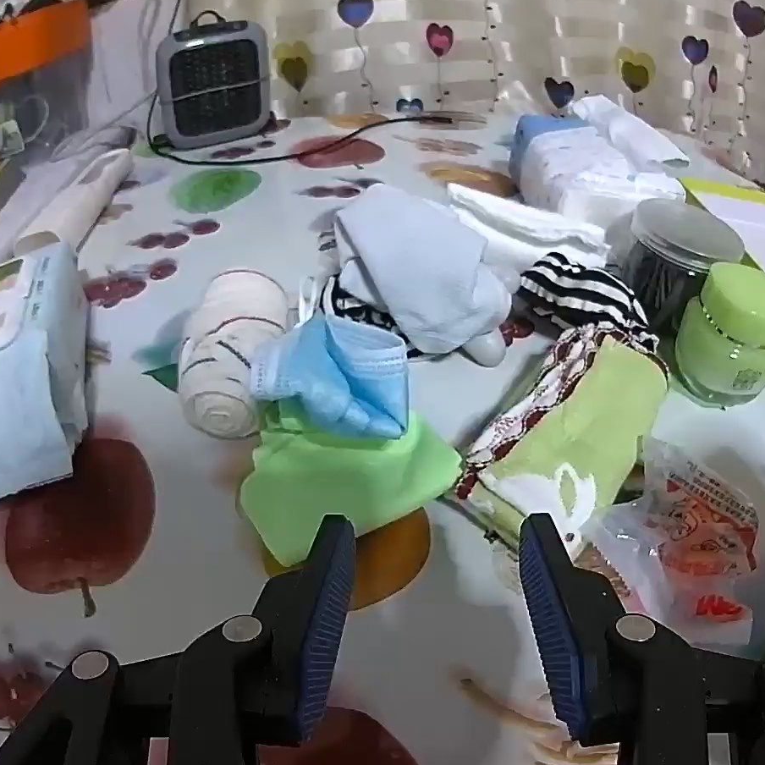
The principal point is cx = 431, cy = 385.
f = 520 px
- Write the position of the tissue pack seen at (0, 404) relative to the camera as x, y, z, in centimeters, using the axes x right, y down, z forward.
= (-17.8, 0.4, 16.0)
